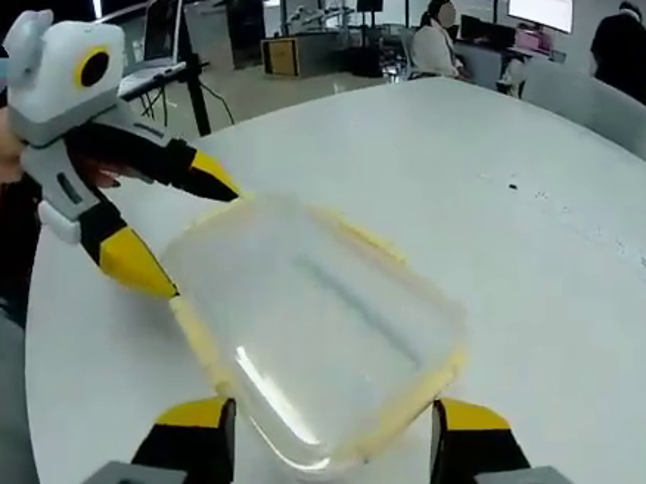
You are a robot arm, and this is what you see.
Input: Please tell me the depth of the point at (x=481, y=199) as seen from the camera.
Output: 33.2 centimetres
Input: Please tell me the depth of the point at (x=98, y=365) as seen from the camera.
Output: 19.3 centimetres
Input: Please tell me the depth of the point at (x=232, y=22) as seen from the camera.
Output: 433.1 centimetres
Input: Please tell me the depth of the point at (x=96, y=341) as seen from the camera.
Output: 21.0 centimetres
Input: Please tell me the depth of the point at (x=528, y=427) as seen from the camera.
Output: 14.1 centimetres
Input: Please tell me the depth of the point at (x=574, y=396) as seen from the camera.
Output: 14.7 centimetres
